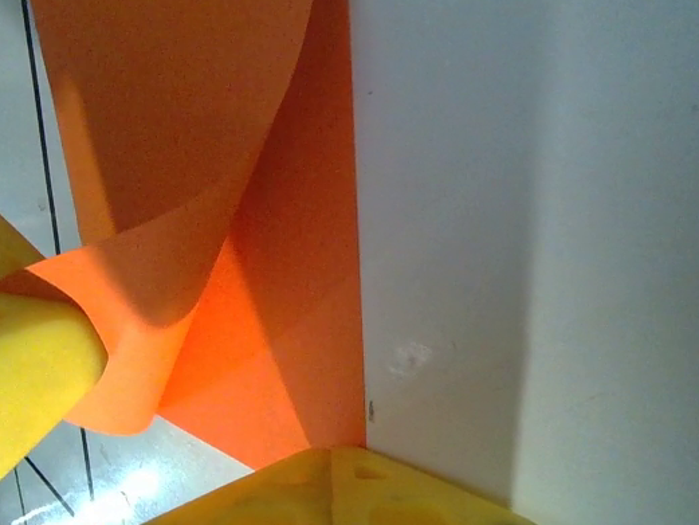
What's the 3D distance the spot at pixel x=18, y=140 to the spot at pixel x=542, y=46? Reply in plain English.
16.7 cm or so.

Can you tell how far the spot at pixel x=330, y=317 is from the camera? Reply in plain English.
It's about 8.8 cm away.

Which is the more distant of the spot at pixel x=191, y=321 and the spot at pixel x=415, y=257? Reply in plain English.
The more distant is the spot at pixel x=191, y=321.

